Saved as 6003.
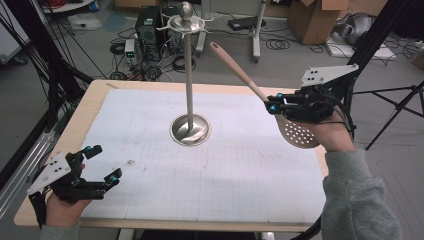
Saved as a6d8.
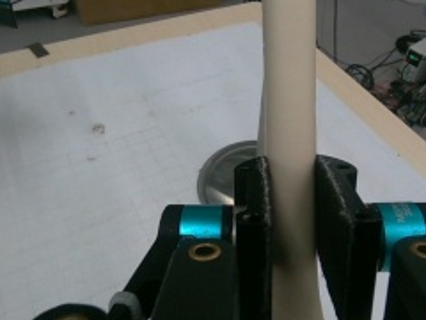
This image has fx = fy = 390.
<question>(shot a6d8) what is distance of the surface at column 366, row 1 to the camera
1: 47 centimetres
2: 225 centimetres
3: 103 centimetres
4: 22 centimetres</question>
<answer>2</answer>
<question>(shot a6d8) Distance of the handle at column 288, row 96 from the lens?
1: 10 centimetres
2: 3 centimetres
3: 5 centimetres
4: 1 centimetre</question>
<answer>1</answer>
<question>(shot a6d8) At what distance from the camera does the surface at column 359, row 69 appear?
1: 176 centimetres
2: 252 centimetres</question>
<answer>1</answer>
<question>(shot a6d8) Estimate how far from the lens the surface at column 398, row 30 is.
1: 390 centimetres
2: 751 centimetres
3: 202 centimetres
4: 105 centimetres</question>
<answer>3</answer>
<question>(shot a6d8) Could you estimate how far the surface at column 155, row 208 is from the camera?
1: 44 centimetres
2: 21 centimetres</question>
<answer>1</answer>
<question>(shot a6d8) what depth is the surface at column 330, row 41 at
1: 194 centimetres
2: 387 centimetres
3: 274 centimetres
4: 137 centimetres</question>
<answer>1</answer>
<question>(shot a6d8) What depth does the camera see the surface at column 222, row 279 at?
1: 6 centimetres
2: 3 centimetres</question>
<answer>1</answer>
